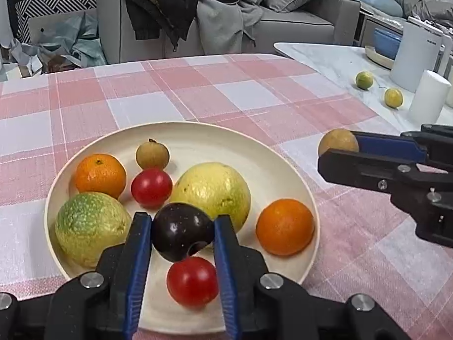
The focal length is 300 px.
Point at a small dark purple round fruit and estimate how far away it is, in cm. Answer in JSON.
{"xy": [182, 232], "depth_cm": 11.4}
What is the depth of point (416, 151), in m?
0.142
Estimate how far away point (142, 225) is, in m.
0.112
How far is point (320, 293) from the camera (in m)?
0.177
